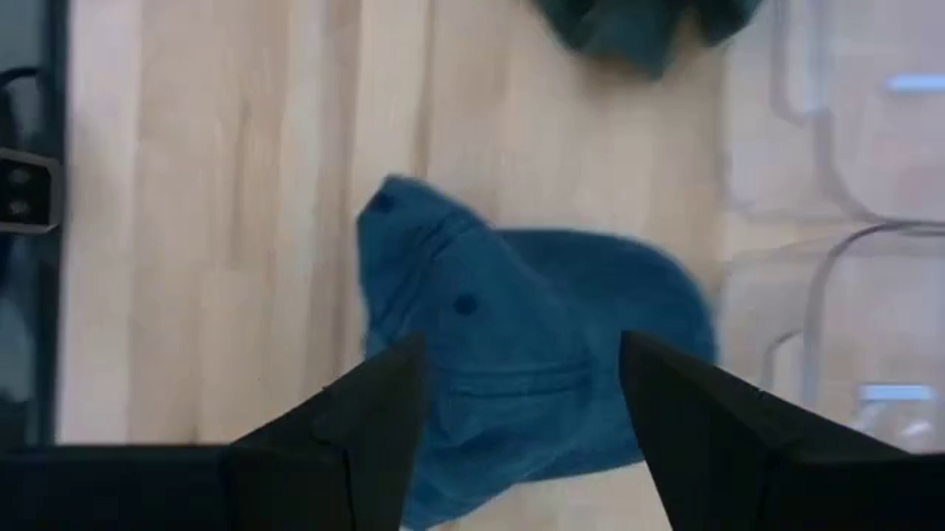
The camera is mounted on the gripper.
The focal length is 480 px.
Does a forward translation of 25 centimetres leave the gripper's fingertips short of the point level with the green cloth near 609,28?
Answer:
no
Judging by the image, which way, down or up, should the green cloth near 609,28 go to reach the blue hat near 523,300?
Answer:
down
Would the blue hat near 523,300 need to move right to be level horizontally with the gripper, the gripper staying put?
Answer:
no
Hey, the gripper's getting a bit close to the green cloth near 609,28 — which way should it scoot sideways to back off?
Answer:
left
